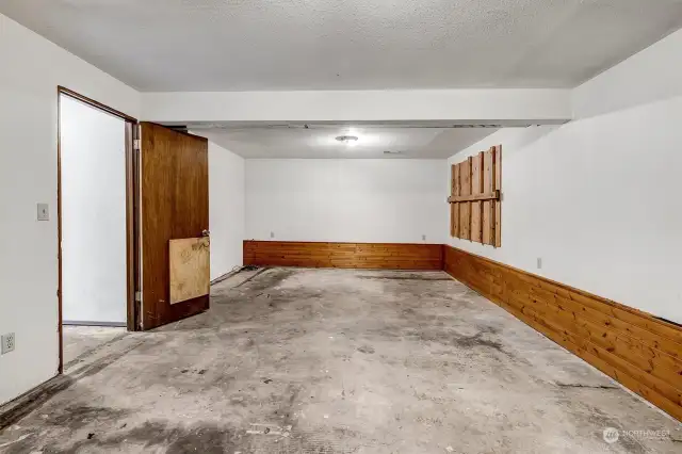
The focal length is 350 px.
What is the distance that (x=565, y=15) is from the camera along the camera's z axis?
2.14m

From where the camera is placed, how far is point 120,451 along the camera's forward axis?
1848 mm

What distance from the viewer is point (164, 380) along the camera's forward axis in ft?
8.66

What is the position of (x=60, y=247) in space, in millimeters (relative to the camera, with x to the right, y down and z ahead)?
(-2154, 159, 2699)

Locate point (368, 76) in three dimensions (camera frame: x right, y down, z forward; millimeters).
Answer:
(243, -1349, 3148)

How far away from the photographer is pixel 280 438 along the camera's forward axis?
6.43ft

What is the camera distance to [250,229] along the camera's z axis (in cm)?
815

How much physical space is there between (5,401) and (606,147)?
4.74 metres

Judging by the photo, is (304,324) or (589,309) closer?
(589,309)

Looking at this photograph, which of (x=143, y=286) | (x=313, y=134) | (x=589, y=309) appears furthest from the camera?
(x=313, y=134)

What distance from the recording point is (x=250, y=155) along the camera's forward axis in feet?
24.7

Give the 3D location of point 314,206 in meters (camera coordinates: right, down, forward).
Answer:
(-0.60, -0.48, 8.05)

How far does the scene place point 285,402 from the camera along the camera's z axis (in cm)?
234

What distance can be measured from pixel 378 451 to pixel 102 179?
3839mm

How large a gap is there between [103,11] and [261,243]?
20.4 ft

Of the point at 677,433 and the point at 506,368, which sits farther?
the point at 506,368

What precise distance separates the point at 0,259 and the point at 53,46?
5.25 feet

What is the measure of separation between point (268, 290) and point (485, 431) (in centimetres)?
419

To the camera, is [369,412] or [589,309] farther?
[589,309]

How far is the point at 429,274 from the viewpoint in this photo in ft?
23.9

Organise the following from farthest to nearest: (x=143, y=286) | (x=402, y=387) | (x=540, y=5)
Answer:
(x=143, y=286) → (x=402, y=387) → (x=540, y=5)

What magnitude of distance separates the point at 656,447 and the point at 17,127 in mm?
4340

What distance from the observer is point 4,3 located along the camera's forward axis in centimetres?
209
